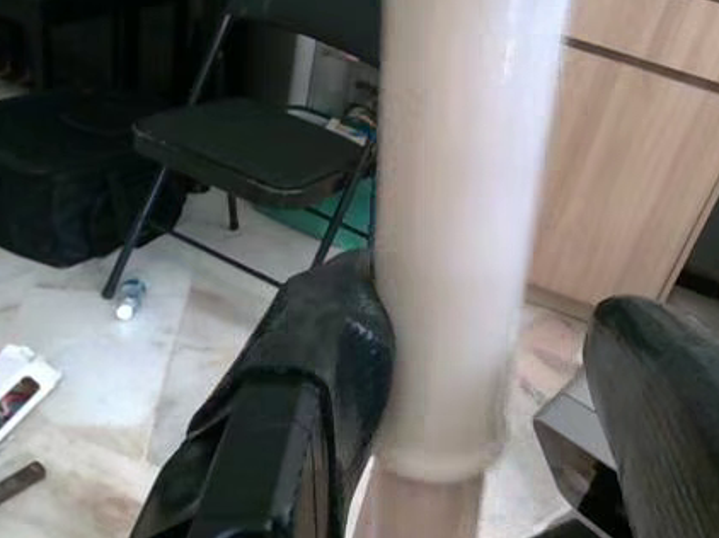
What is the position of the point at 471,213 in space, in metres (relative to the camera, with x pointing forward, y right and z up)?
(0.084, 0.014, 0.007)

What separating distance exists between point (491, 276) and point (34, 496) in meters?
1.16

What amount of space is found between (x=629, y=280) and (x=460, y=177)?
1.67 metres

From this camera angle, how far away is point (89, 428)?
120.2 cm

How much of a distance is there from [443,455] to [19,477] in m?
1.15

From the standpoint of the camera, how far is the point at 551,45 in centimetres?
8.2

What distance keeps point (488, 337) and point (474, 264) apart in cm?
1.2

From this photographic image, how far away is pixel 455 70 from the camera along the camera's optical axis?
81mm

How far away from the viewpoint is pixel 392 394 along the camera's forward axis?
0.10 m

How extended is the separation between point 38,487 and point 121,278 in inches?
22.62

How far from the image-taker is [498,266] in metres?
0.09

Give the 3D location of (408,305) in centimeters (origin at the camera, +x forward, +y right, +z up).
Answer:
(9.0, 0.7, -0.5)

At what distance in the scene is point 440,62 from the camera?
80 mm

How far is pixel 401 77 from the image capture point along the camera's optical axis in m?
0.08

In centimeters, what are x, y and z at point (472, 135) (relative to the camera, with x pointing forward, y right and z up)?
(8.1, 1.4, 1.6)

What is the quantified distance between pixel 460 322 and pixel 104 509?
1128 millimetres

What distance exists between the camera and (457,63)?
0.280 feet

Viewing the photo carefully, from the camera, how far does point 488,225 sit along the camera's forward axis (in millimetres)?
85
